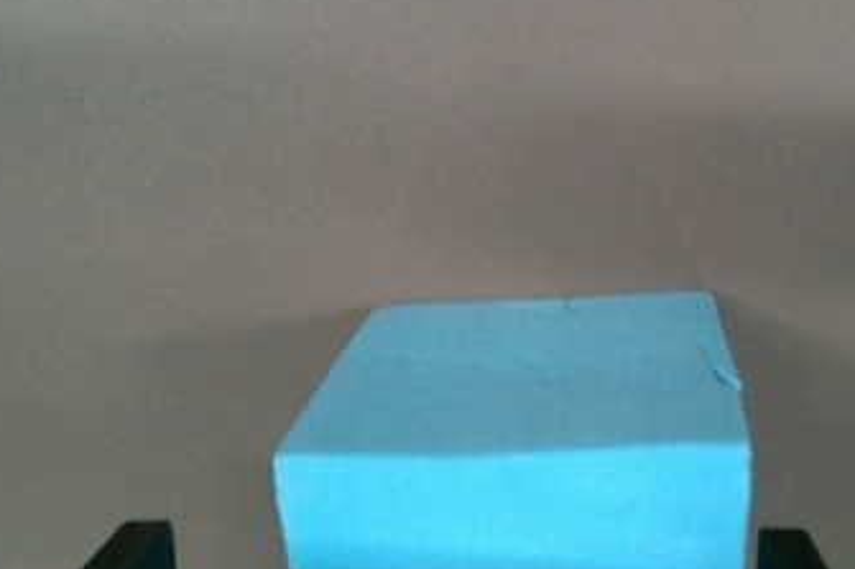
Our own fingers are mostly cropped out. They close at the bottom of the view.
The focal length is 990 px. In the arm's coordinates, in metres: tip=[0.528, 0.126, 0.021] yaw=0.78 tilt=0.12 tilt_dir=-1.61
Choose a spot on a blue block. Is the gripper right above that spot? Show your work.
Blue block: pixel (521, 557)
Where the gripper would land: (475, 549)
Gap right in the image ≈ 0.011 m
Gap up in the image ≈ 0.019 m
Image right, in the arm's axes = (cos(yaw), sin(yaw)) = (cos(0.78), sin(0.78)) = (0.711, 0.703)
Image up, in the arm's axes = (-sin(yaw), cos(yaw)) = (-0.703, 0.711)
Move = gap right × image right + gap up × image up = 0.011 × (0.711, 0.703) + 0.019 × (-0.703, 0.711) = (-0.006, 0.021) m
Goal = tip + move = (0.528, 0.126) + (-0.006, 0.021) = (0.522, 0.147) m
Length of the move = √((-0.006)² + 0.021²) = 0.022 m
Lined up (within 0.02 m)? 0.022 ≥ 0.02, so no
